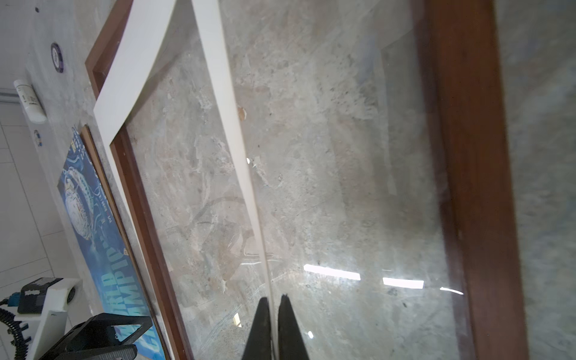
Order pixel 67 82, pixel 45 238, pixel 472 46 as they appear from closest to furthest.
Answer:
pixel 472 46
pixel 67 82
pixel 45 238

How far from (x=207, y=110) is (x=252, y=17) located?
72mm

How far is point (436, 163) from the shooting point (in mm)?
95

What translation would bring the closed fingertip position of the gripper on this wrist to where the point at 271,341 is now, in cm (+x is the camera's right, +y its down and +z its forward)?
(-0.1, 0.3, -1.6)

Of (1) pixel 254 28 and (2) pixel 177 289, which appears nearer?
(1) pixel 254 28

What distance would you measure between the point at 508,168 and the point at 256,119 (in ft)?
0.43

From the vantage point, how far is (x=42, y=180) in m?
0.62

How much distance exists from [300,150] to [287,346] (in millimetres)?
99

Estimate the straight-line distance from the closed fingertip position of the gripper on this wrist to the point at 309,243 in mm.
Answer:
57

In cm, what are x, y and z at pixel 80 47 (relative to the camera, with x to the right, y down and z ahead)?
(-27.2, -19.0, 27.9)

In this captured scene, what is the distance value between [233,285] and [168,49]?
0.21 m

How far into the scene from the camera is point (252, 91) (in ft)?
0.47

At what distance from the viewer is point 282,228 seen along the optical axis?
15.4 cm

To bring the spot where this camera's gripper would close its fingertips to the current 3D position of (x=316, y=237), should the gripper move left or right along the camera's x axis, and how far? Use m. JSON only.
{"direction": "right", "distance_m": 0.027}

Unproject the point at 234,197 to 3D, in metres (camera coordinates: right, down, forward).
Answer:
(-0.038, 0.004, 0.175)

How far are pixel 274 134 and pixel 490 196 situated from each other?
0.373ft

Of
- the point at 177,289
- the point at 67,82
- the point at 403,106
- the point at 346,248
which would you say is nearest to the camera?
the point at 403,106

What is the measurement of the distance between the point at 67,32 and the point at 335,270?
1.515 ft

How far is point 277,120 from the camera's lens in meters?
0.14

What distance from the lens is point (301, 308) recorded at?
0.524 ft

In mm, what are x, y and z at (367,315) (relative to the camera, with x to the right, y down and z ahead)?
(58, 74, 130)

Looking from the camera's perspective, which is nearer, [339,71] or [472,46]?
[472,46]

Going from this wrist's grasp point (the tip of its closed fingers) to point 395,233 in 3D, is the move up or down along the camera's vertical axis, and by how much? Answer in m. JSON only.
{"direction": "up", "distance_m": 0.030}

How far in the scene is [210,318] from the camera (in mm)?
240

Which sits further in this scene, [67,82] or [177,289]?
[67,82]

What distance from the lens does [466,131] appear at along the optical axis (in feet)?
0.27

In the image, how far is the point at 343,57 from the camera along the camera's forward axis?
10.7 cm
